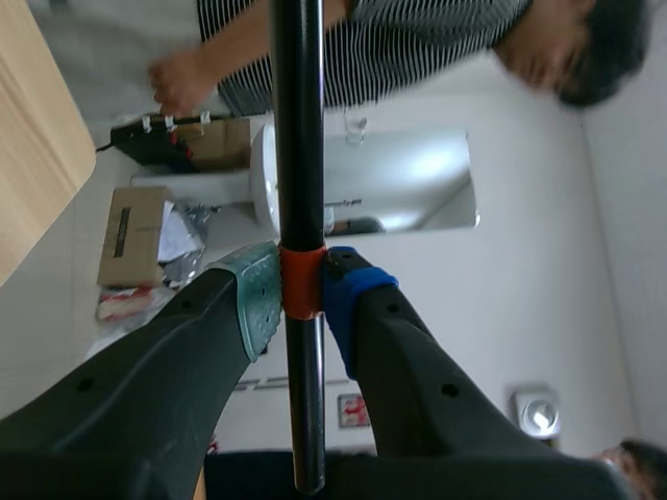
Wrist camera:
From the surface at (57, 308) to the rod at (297, 125) it is 1.80 m.
When the rod at (297, 125) and the surface at (485, 341) are compared by camera distance, the farther is the surface at (485, 341).
Seen from the camera, the surface at (204, 167) lies at a depth of 2.37 m.
